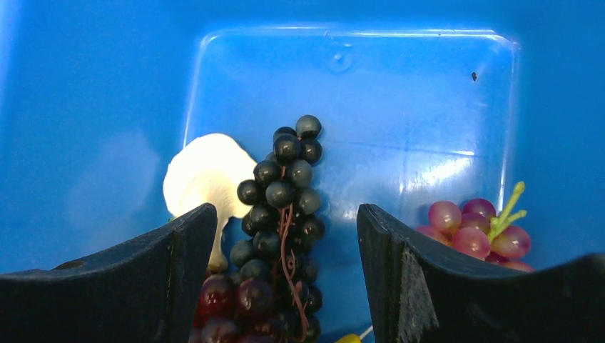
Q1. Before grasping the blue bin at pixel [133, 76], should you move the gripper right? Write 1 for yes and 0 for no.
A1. 0

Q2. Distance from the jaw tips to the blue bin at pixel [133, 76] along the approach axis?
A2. 4 in.

